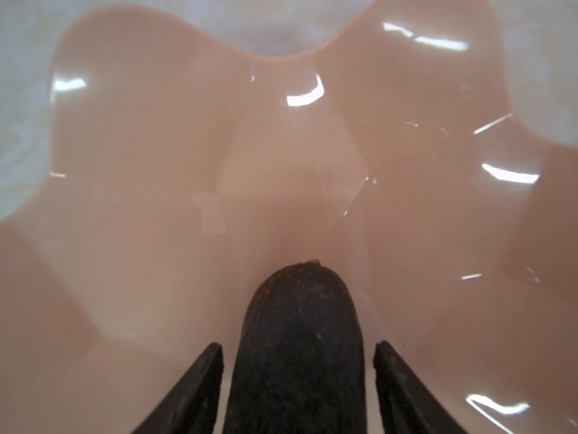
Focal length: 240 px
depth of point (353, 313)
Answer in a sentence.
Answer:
The estimated depth of point (353, 313) from the camera is 8.8 centimetres.
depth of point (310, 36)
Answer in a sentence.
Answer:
The estimated depth of point (310, 36) from the camera is 12.9 centimetres.
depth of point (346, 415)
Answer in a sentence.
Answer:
The estimated depth of point (346, 415) from the camera is 6.8 centimetres.
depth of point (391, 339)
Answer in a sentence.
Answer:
The estimated depth of point (391, 339) from the camera is 11.4 centimetres.
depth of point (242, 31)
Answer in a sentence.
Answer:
The estimated depth of point (242, 31) from the camera is 13.1 centimetres.
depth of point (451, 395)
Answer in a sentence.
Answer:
The estimated depth of point (451, 395) from the camera is 11.3 centimetres.
